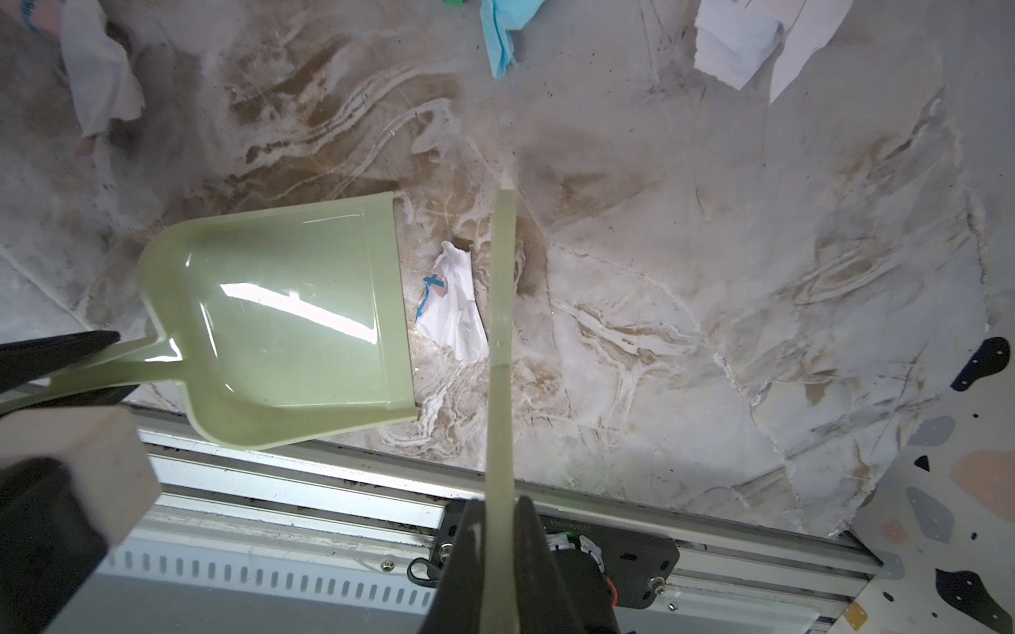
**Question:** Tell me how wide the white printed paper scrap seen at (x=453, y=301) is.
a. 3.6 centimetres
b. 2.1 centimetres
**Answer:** a

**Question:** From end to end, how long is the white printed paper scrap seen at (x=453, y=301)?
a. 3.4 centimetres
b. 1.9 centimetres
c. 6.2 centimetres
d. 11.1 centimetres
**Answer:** c

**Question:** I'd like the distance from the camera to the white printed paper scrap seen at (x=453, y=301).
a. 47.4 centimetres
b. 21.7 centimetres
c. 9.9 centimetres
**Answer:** b

